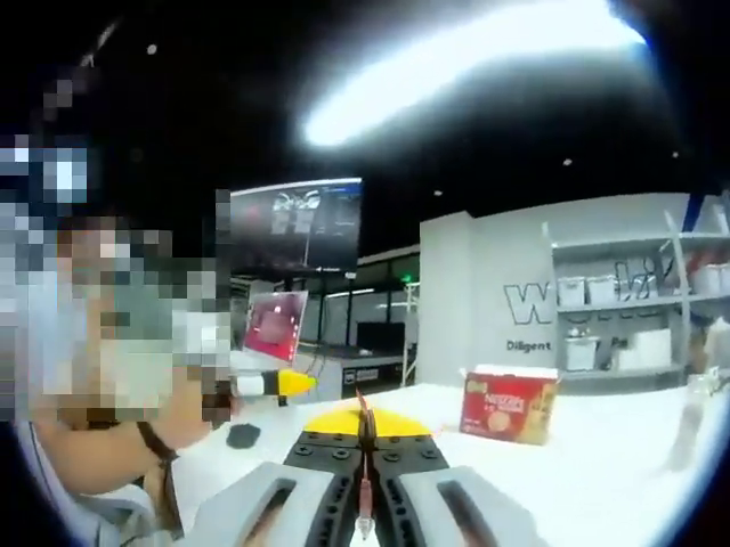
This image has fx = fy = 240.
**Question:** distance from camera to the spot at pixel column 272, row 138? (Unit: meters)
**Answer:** 1.80 m

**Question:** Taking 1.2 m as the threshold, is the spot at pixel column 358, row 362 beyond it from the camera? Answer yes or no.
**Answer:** yes

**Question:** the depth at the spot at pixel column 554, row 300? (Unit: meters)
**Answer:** 1.60 m

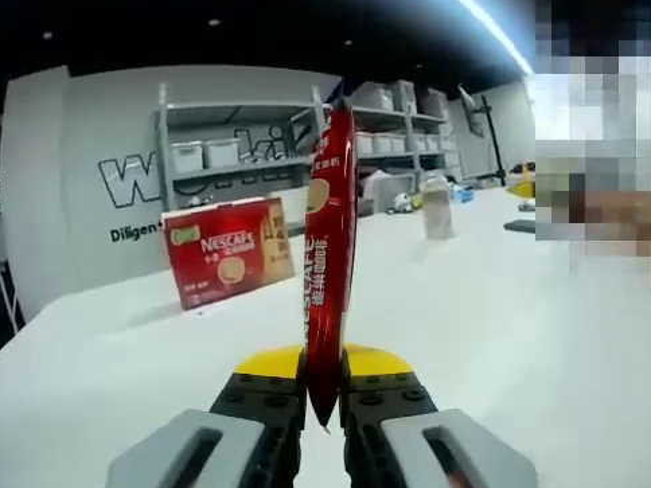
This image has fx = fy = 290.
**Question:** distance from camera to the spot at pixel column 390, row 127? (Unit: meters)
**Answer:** 3.59 m

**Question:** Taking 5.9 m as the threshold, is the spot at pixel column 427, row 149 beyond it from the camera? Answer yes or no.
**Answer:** no

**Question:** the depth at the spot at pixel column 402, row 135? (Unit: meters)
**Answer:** 3.47 m

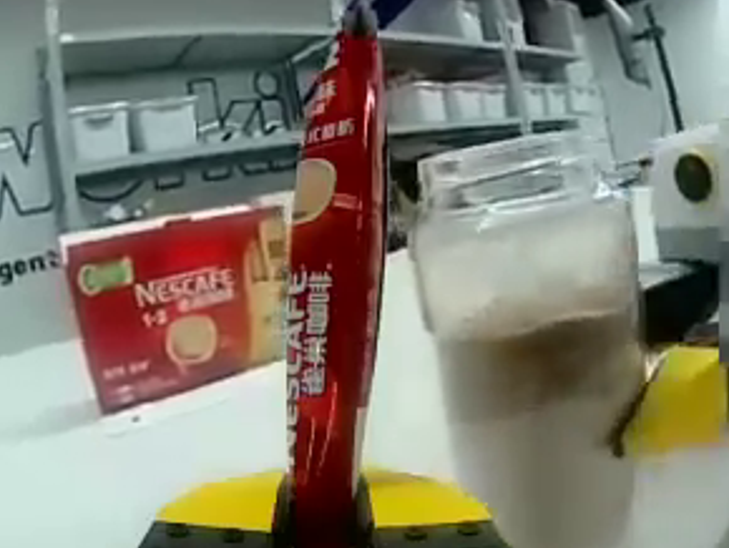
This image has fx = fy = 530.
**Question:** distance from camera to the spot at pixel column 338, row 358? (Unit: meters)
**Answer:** 0.09 m

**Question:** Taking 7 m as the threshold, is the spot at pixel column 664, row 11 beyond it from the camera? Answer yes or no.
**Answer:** no

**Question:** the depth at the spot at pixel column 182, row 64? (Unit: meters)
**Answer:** 2.54 m

